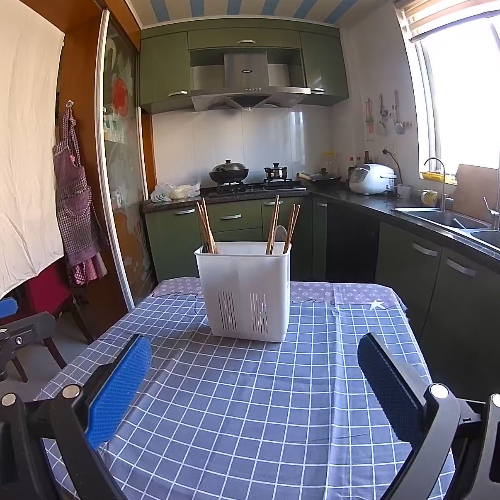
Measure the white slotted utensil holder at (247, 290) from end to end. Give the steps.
Real size ~ 16.4 cm
Edge pixels: (242, 241), (242, 338)
Size in the image = 338 - 241 = 97 px
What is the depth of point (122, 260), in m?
1.30
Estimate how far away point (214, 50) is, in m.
1.51
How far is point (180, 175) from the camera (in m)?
2.17
